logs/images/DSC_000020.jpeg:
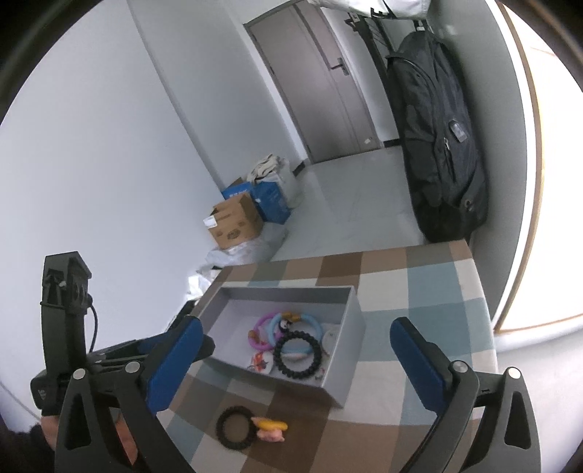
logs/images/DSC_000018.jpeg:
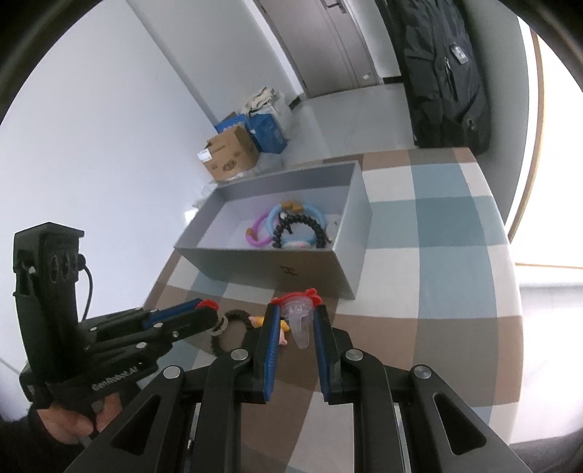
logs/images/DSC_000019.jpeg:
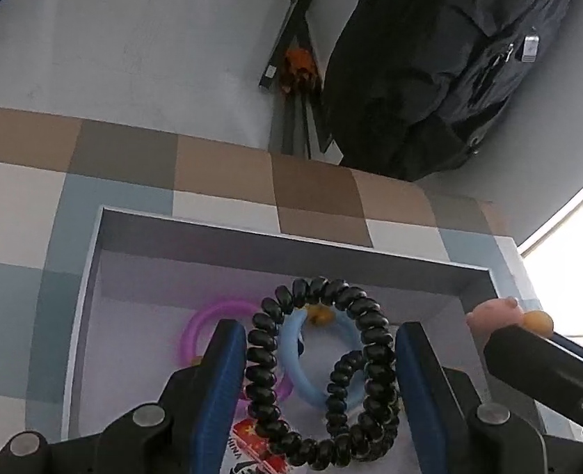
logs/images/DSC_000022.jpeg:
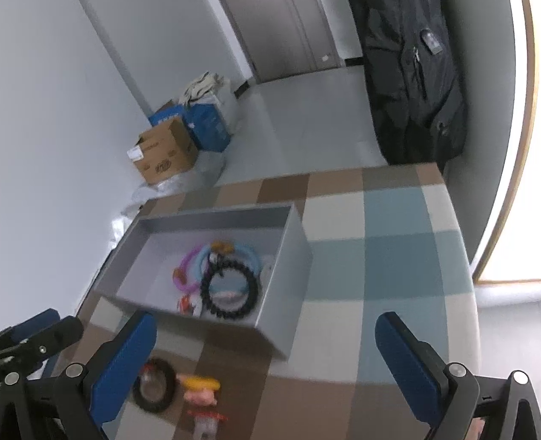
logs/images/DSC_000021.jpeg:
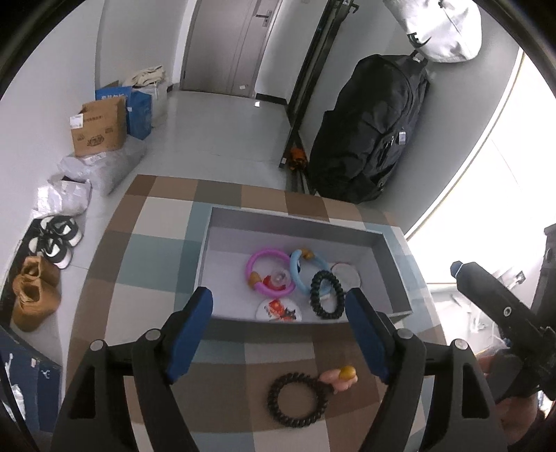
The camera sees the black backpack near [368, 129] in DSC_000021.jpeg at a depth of 15.5 inches.
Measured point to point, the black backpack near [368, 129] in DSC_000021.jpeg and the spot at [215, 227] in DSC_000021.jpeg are 15.6 inches apart.
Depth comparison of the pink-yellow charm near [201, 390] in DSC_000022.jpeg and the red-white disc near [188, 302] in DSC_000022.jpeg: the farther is the red-white disc.
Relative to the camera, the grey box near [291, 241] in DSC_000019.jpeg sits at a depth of 6.5 inches.
